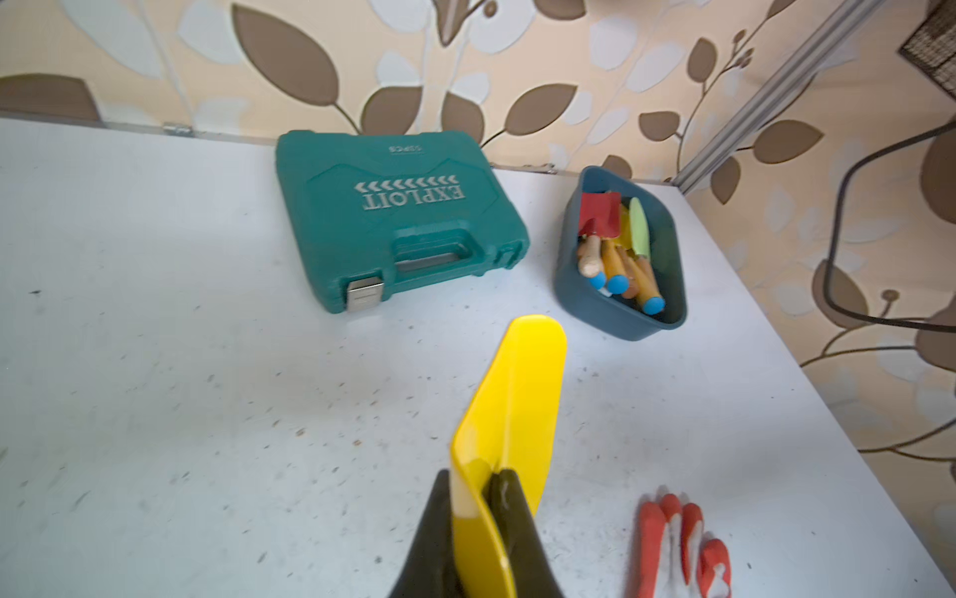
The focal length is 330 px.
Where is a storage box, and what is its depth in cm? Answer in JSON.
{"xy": [403, 215], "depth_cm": 34.7}
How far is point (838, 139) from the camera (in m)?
0.542
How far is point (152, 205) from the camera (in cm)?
32.2
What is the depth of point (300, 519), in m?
0.245
